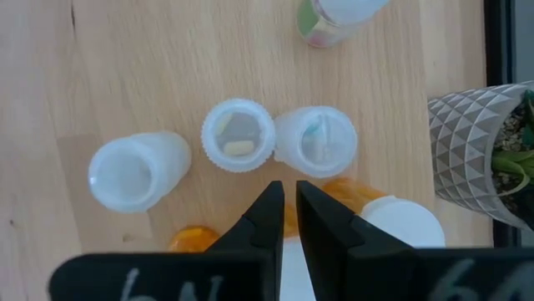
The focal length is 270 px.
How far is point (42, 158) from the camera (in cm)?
29.8
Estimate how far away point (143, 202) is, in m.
0.114
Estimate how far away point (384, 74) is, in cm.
17.5
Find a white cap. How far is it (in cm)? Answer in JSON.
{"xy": [397, 216], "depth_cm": 12.1}
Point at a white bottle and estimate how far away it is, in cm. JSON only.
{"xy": [139, 165], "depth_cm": 11.2}
